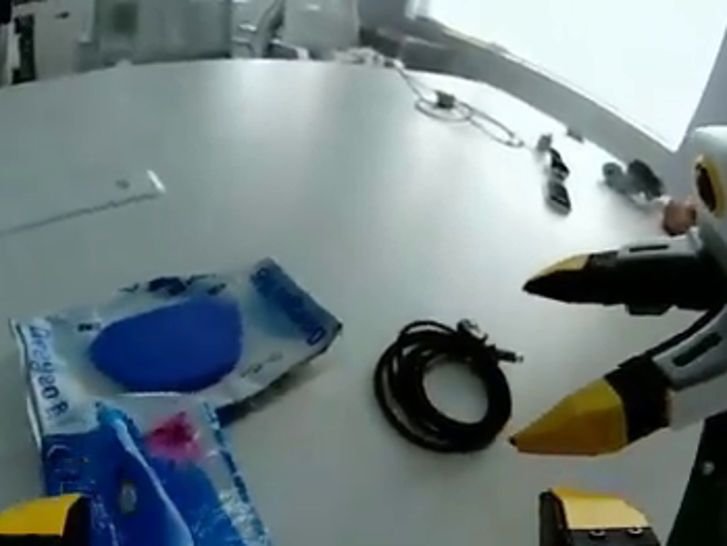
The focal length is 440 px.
[INFO] the blue packet at pixel 169,522 compared to the blue disc at pixel 178,344, nearer: the blue packet
[INFO] depth of pixel 353,394: 0.294m
[INFO] camera depth of the long white strip at pixel 32,221: 0.339m
